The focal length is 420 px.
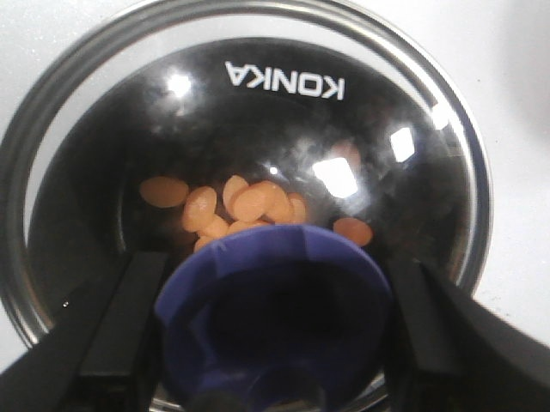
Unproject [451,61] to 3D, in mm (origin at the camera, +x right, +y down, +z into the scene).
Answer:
(107, -76, 258)

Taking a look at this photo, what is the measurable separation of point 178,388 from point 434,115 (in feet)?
0.37

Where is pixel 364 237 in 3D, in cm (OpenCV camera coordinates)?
(4.1, 2.3, 19.3)

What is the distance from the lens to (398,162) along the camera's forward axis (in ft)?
0.57

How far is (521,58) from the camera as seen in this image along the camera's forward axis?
26.5 centimetres

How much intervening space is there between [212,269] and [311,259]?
18 mm

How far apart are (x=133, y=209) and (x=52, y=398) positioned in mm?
164

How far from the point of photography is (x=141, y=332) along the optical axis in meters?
0.07

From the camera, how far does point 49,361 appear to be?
6.1 cm

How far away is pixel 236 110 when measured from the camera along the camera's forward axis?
18.3 centimetres

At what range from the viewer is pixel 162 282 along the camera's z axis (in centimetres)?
8.2

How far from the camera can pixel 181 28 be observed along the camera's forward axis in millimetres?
140

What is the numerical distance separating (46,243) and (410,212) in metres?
0.13

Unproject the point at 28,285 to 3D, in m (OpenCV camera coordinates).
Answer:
(-0.074, 0.029, 0.127)

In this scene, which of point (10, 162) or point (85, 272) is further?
point (85, 272)

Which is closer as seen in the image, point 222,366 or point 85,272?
point 222,366

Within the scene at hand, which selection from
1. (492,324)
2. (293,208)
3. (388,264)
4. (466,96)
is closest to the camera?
(492,324)

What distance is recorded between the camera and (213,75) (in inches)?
6.39

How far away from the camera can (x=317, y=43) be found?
158 mm

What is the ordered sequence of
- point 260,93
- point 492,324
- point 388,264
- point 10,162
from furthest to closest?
1. point 260,93
2. point 10,162
3. point 388,264
4. point 492,324

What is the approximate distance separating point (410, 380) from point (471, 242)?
0.08m

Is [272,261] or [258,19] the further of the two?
[258,19]

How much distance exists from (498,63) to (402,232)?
154 millimetres
